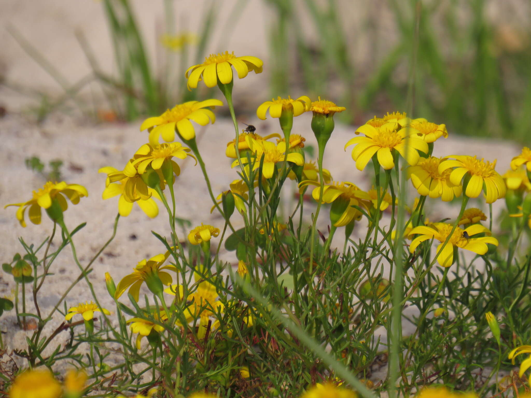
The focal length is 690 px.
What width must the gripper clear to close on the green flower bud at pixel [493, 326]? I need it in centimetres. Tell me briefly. Looks like 0.3 cm.
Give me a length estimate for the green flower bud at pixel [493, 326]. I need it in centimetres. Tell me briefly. 1.0 cm.
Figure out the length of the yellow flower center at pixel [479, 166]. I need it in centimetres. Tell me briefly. It's about 1.0 cm long.
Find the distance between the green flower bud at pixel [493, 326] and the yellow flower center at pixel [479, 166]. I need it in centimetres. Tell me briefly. They're about 4.7 cm apart.
